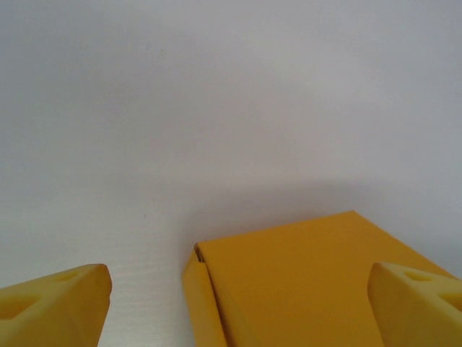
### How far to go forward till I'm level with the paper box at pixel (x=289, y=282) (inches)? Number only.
1.8

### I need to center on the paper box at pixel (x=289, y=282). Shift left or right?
right

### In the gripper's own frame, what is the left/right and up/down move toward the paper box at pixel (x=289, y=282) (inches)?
right 1.2, down 2.0

